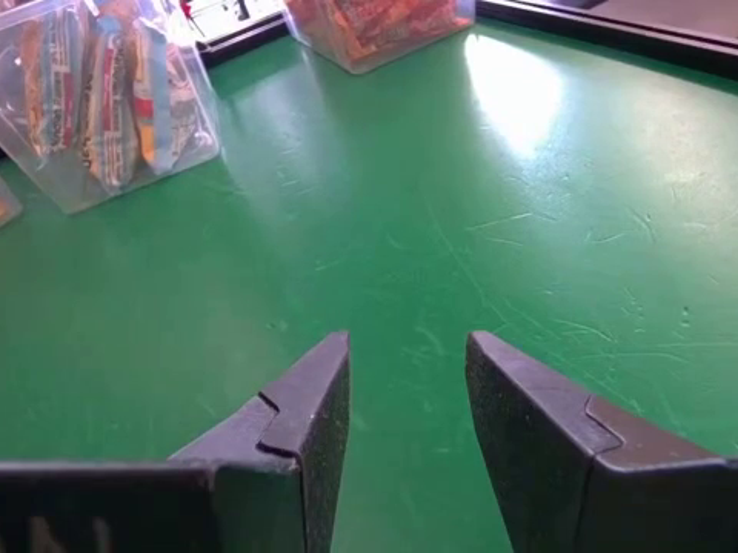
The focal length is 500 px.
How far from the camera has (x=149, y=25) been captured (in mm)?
378

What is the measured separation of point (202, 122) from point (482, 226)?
0.931 ft

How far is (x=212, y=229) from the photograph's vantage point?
34.5 cm

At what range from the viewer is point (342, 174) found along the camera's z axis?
1.149 ft

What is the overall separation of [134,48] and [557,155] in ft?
1.05

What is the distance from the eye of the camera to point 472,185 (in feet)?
0.99

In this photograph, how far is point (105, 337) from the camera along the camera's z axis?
288mm

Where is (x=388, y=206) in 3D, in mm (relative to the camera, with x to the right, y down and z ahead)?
(12, -43, 306)

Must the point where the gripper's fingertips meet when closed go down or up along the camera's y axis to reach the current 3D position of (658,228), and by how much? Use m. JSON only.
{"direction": "up", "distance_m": 0.041}

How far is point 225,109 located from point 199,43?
0.691ft

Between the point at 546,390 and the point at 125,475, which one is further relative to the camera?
the point at 546,390

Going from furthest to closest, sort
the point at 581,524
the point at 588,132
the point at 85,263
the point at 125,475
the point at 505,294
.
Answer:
1. the point at 85,263
2. the point at 588,132
3. the point at 505,294
4. the point at 581,524
5. the point at 125,475

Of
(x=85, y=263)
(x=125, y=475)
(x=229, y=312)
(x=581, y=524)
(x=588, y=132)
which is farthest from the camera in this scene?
(x=85, y=263)

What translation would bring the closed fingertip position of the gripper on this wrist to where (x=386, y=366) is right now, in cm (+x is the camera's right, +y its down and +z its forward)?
(-0.3, 2.1, 11.0)

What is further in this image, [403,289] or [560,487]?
[403,289]

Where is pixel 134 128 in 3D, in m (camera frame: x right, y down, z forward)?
(-0.193, -0.122, 0.410)

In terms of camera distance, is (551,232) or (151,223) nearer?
(551,232)

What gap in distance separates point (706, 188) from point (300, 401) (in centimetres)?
25.8

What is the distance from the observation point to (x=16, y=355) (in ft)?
0.99

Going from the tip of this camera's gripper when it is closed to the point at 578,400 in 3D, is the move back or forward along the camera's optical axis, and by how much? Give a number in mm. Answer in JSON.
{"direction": "back", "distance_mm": 36}

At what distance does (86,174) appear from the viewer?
1.343 ft

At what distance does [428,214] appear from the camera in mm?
290

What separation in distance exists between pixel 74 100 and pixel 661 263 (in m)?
0.41

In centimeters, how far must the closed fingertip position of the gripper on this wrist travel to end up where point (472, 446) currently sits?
9.0

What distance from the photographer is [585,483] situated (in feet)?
0.20

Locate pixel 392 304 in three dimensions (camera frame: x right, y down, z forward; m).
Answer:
(0.012, 0.014, 0.245)

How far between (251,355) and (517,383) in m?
0.19
